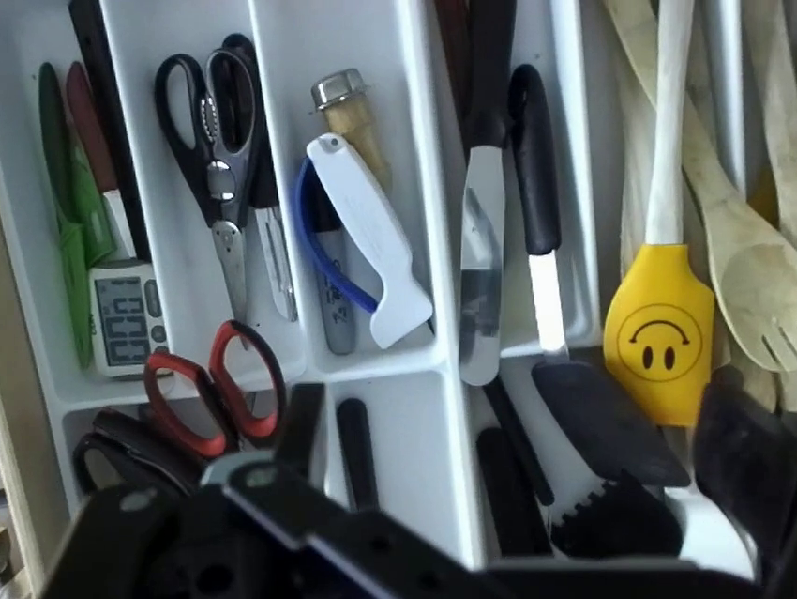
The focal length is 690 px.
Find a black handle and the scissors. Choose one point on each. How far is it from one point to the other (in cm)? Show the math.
Black handle: at (526, 95), depth ≈ 44.4 cm
Scissors: at (221, 395), depth ≈ 45.8 cm
Difference across the image ≈ 27.9 cm
Depth difference = 45.8 - 44.4 = 1.4 cm
Distance = √(difference across the image² + depth difference²) = √(27.9² + 1.4²) = 27.9 cm
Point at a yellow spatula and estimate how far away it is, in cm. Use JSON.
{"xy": [659, 313], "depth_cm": 40.5}
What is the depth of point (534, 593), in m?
0.09
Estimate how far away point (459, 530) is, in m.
0.52
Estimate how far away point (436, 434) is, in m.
0.51
